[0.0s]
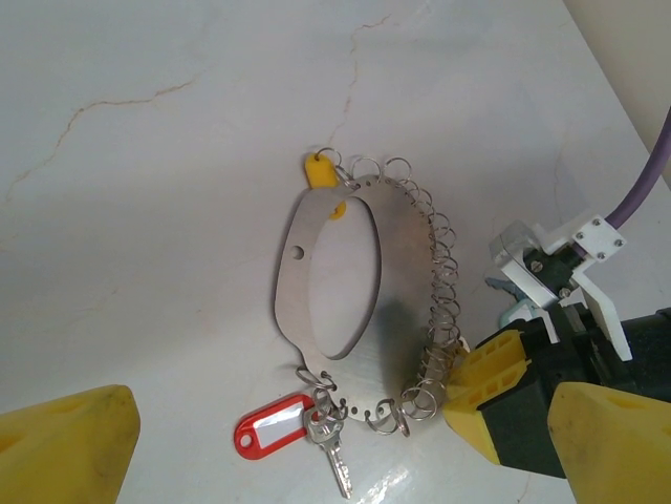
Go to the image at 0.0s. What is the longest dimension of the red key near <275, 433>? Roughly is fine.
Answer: 4 centimeters
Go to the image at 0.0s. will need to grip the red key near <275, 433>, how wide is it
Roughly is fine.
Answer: 2 centimeters
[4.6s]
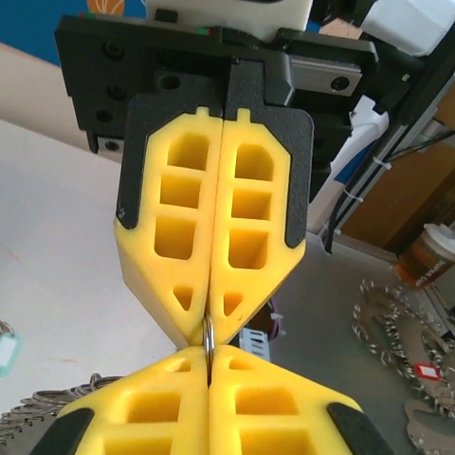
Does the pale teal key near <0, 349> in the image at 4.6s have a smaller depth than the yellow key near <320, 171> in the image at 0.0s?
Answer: no
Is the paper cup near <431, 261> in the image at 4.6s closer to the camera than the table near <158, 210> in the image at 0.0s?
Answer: no
